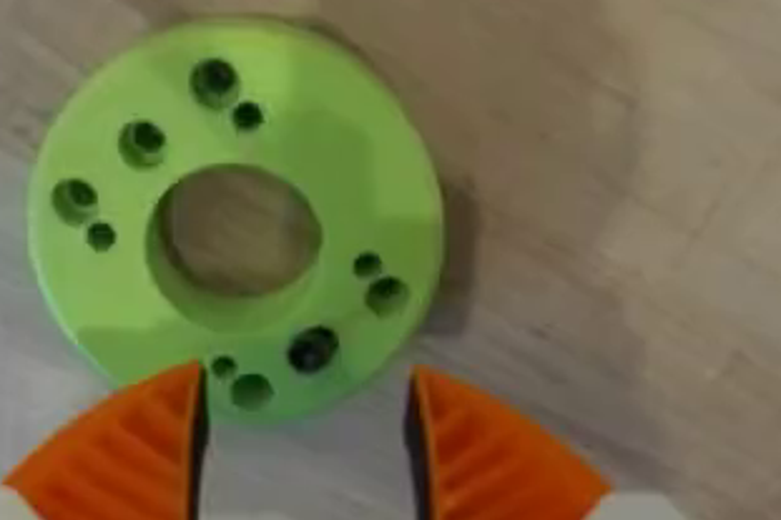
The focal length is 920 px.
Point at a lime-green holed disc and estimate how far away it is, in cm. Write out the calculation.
Position in the image: (237, 91)
Endpoints: (38, 154), (437, 275)
Size in pixels = √((437 − 38)² + (275 − 154)²) = 417 px
Actual size ≈ 8.7 cm
Distance from the camera = focal length × actual size ÷ size in pixels = 920 × 8.7 ÷ 417 = 19.2 cm
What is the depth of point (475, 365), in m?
0.23
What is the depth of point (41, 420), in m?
0.24
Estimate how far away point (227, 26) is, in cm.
17.9
